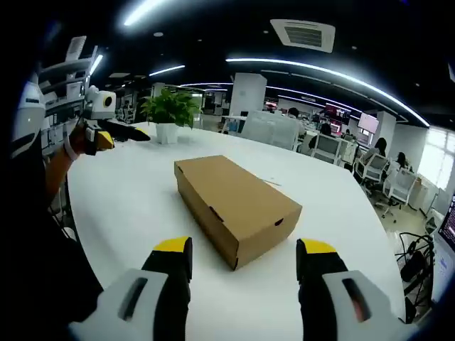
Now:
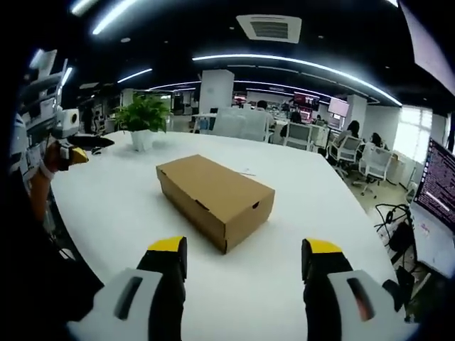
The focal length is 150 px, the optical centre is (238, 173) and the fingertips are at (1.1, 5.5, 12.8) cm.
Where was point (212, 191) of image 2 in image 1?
[230, 198]
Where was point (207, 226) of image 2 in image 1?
[219, 238]
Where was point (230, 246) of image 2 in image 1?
[241, 263]
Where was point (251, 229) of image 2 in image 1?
[267, 247]
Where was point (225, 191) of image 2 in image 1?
[245, 200]
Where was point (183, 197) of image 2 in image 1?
[196, 200]
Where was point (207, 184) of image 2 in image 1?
[226, 189]
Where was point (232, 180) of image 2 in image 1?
[255, 188]
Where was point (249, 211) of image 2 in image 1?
[269, 228]
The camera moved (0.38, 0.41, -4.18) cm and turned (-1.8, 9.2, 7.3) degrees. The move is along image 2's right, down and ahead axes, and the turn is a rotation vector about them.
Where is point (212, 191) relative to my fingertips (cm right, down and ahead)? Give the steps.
Match in image 1: (230, 198)
Lens distortion: small
Corrected for the turn = (230, 198) rotated by (1.8, -9.2, -7.3) degrees = (209, 196)
Disparity in y = 196 - 191 = 5 px, too small to triangulate
Depth ≈ 30.1 cm
Right of the camera = (x - centre x) · depth / focal length = (212 - 238) · 30.1 / 150 = -5.2 cm
Down from the camera = (y - centre y) · depth / focal length = (191 - 173) · 30.1 / 150 = 3.6 cm
From the fingertips = (right, down, depth) - fingertips = (-5.2, 3.6, 30.1) - (1.1, 5.5, 12.8) = (-6.3, -1.9, 17.3) cm
Between the fingers? no
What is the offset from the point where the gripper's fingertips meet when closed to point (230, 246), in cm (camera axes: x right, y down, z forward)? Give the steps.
Match in image 1: (241, 263)
Lens distortion: too large to triangulate
Depth ≈ 26.4 cm
Right of the camera ≈ -1.4 cm
Down from the camera ≈ 14.1 cm
From the fingertips = (right, down, depth) - fingertips = (-1.4, 14.1, 26.4) - (1.1, 5.5, 12.8) = (-2.5, 8.6, 13.6) cm
Between the fingers? no
